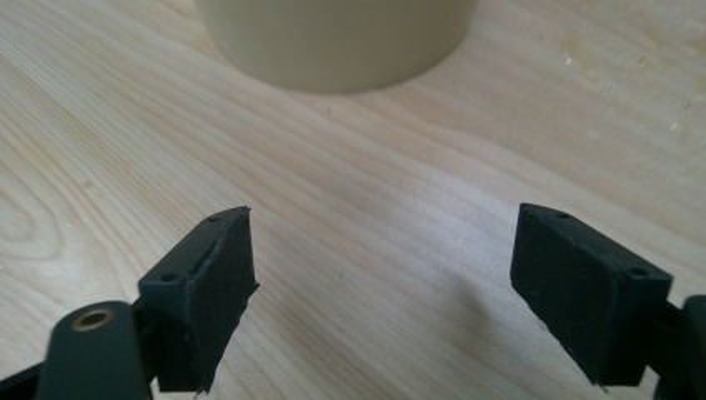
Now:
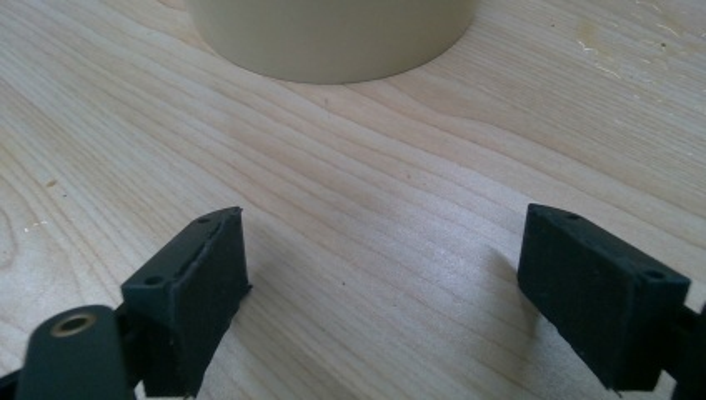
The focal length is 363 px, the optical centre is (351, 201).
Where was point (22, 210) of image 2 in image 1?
[64, 208]
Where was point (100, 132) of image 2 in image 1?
[127, 137]
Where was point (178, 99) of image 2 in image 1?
[196, 107]
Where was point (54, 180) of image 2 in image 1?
[89, 181]
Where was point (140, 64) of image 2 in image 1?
[160, 73]
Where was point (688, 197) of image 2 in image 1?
[647, 204]
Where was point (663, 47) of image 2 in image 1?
[641, 61]
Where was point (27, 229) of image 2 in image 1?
[70, 224]
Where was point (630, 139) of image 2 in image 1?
[601, 149]
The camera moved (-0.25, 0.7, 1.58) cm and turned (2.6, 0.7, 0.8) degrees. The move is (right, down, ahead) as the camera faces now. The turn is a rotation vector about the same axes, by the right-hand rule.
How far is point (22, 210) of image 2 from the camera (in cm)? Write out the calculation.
Match in image 1: (64, 208)
Lens distortion: small
Corrected for the turn = (64, 208) rotated by (-2.6, -0.7, -0.8) degrees = (56, 229)
Disparity in x = 56 - 22 = 34 px
Pixels from centre = 56 - 351 = -295 px
Depth = (focal length * move right - pixels from centre * move ahead) / disparity = (363 * (-0.25) - (-295) * 1.58) / 34 = (-90.75 - (-466.1)) / 34 = 375.35 / 34 = 11.0 cm
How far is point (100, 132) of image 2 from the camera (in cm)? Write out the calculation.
Match in image 1: (127, 137)
Lens distortion: small
Corrected for the turn = (127, 137) rotated by (-2.6, -0.7, -0.8) degrees = (122, 157)
Disparity in y = 157 - 132 = 25 px
Pixels from centre = 157 - 201 = -44 px
Depth = (focal length * move down - pixels from centre * move ahead) / disparity = (363 * 0.7 - (-44) * 1.58) / 25 = (254.1 - (-69.52)) / 25 = 323.62 / 25 = 12.9 cm
